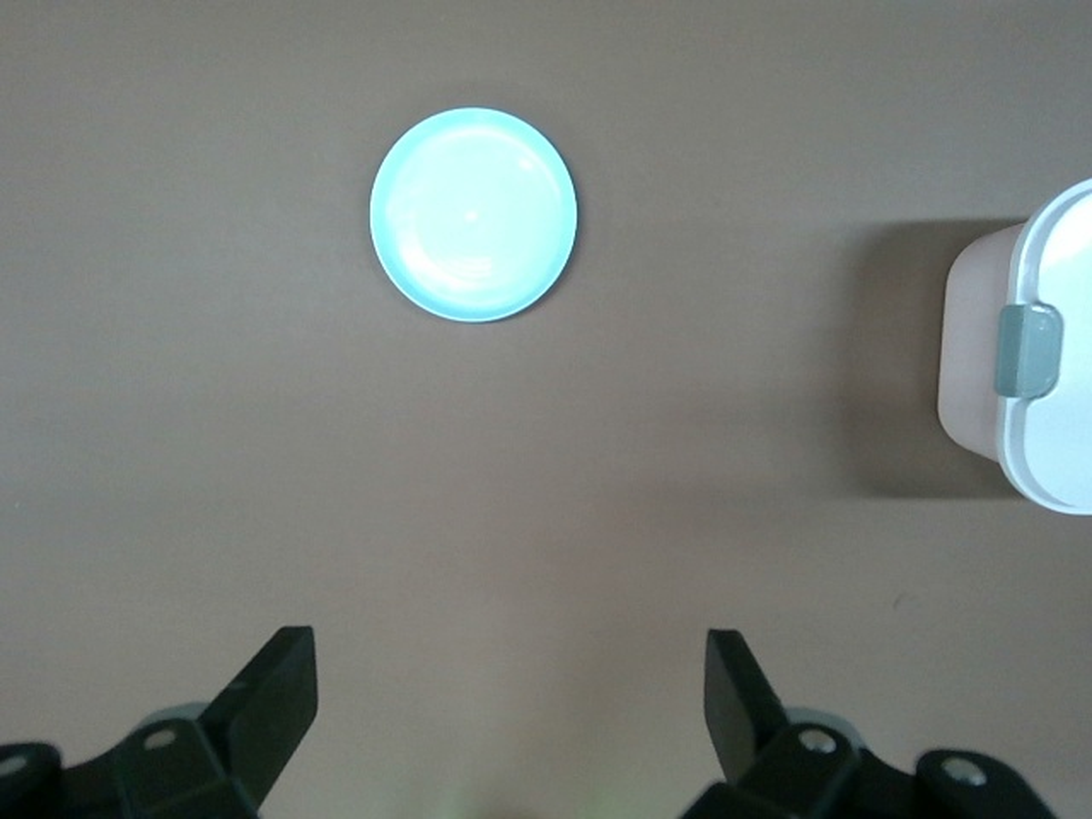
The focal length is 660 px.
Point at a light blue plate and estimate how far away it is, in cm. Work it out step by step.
Position in the image: (471, 214)
Edge pixels: (473, 108), (473, 321)
Size in the image = 321 − 108 = 213 px
True size ≈ 18.6 cm
Depth = focal length × true size / size in the image = 660 × 18.6 / 213 = 57.6 cm
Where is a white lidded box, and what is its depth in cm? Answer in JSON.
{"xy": [1051, 340], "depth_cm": 45.4}
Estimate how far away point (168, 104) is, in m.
0.598
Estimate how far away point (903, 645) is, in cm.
65.0
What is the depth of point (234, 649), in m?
0.670
